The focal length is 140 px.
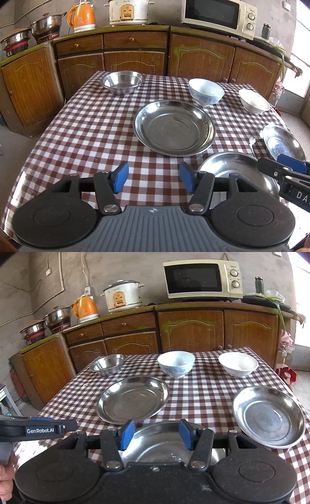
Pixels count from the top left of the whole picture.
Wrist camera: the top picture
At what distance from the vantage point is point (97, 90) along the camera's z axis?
52.2cm

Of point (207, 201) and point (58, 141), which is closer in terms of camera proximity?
point (207, 201)

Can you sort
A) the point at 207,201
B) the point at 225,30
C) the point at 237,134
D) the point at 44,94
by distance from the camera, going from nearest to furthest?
1. the point at 207,201
2. the point at 237,134
3. the point at 225,30
4. the point at 44,94

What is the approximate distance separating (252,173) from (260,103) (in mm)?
378

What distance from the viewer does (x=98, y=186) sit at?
77 mm

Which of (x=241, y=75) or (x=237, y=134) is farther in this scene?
(x=241, y=75)

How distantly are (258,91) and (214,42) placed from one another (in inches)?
17.68

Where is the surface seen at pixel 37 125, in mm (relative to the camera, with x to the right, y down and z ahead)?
(-936, -52, 884)

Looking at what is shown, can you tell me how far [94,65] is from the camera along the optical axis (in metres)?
0.779

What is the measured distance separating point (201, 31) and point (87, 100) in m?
0.653

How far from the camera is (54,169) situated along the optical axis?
25.8 centimetres

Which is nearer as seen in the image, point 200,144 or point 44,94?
point 200,144

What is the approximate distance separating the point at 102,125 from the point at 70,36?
0.738 m

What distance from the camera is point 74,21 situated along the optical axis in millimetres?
656

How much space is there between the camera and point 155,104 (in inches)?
16.53

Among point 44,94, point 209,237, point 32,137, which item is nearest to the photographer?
point 209,237

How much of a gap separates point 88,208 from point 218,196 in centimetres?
24.7

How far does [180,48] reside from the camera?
679 millimetres

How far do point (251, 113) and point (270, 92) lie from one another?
0.545m

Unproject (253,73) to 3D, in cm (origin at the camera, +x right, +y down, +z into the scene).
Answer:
(61.9, -36.6, 68.6)

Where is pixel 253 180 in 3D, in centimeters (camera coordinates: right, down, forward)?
(22.6, 11.0, 25.8)

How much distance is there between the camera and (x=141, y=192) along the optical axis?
0.828 ft

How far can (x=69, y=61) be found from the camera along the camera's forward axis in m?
0.755
